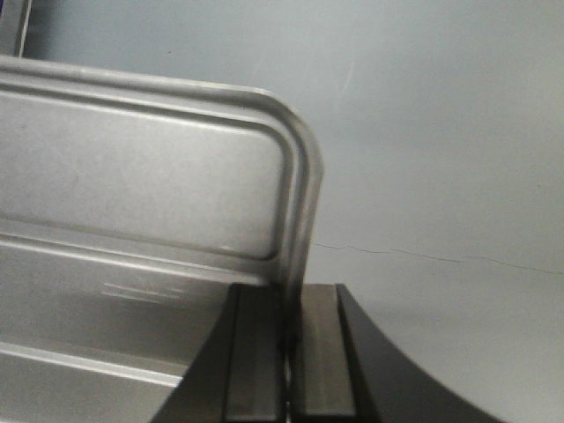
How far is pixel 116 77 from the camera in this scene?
112 millimetres

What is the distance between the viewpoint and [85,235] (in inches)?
4.88

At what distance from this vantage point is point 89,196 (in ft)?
0.40

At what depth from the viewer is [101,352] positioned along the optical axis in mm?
137

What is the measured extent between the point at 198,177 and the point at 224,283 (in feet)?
0.10

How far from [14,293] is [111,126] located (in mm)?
61

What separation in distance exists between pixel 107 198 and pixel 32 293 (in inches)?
1.60

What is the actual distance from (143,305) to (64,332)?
0.097 feet

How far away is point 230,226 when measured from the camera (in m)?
0.12

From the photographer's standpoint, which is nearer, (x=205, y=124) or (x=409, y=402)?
(x=409, y=402)

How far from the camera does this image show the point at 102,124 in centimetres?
11.7

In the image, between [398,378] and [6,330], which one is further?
[6,330]

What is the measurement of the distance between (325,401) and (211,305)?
0.177 feet

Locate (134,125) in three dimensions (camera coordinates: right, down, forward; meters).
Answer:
(-0.039, -0.019, 0.116)

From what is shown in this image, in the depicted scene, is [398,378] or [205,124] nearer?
[398,378]

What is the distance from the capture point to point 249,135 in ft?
0.37

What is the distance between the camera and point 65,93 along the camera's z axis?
0.12 meters

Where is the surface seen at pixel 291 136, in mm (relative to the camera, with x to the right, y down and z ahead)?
(2, -16, 111)

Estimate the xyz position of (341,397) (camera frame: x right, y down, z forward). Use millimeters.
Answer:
(11, 36, 79)

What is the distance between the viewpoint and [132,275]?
125mm

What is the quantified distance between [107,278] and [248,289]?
44mm
